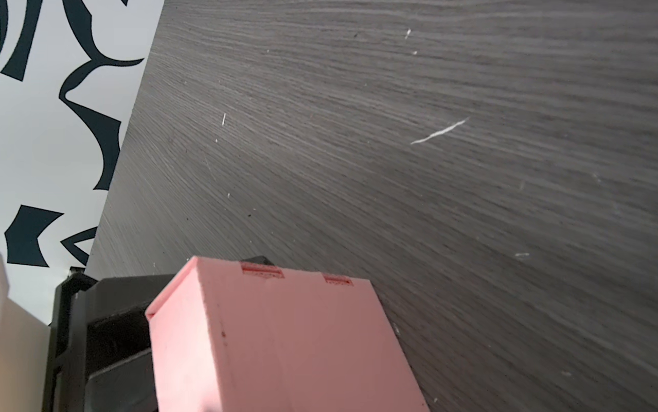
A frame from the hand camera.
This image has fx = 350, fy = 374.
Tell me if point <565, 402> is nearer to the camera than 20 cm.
yes
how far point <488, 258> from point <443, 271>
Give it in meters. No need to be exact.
Approximately 0.02 m.
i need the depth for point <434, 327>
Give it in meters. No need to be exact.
About 0.16 m.
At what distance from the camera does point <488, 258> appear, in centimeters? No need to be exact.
The depth is 15 cm.
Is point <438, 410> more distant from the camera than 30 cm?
no
